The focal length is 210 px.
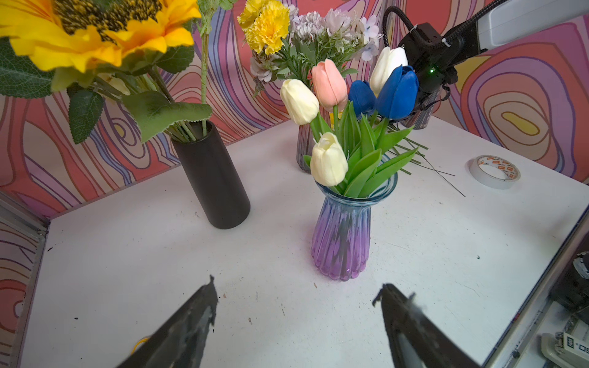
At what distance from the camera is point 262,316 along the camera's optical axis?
0.34 m

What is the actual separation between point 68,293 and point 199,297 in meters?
0.51

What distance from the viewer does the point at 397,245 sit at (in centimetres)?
41.0

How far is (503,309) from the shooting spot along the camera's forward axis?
1.082 feet

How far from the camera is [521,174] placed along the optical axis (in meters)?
0.51

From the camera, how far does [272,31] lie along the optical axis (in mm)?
286

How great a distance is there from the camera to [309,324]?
1.088ft

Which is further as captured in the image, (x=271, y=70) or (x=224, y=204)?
(x=224, y=204)

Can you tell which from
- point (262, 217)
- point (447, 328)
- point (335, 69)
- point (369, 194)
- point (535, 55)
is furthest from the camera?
point (535, 55)

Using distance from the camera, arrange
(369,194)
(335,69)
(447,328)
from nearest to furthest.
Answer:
(335,69) → (369,194) → (447,328)

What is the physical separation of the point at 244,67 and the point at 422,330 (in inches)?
26.90

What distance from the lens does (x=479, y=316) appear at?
1.066ft

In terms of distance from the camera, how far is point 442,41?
0.40m

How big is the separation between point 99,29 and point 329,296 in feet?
1.30

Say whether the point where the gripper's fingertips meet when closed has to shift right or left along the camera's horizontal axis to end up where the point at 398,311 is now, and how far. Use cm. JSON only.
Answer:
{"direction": "right", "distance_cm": 3.9}

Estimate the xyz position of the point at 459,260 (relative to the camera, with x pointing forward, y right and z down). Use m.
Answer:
(0.384, 0.305, 0.140)

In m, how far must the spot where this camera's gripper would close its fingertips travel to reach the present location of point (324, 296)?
0.30

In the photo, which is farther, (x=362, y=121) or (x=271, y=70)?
(x=271, y=70)

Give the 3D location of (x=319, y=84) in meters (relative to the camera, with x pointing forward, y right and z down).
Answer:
(0.218, 0.025, -0.096)

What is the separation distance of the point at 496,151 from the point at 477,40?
35.4 cm

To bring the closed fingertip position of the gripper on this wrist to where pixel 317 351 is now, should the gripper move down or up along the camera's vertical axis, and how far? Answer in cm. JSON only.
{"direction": "down", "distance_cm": 19.0}

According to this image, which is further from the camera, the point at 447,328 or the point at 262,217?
the point at 262,217

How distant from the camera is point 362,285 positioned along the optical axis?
0.37 metres

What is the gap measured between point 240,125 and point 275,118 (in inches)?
5.12

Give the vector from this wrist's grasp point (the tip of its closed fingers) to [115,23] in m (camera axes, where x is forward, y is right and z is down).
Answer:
(0.011, -0.094, -0.127)

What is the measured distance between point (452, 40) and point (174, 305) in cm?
68.0

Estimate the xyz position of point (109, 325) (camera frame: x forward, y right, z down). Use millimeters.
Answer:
(347, -316, 229)
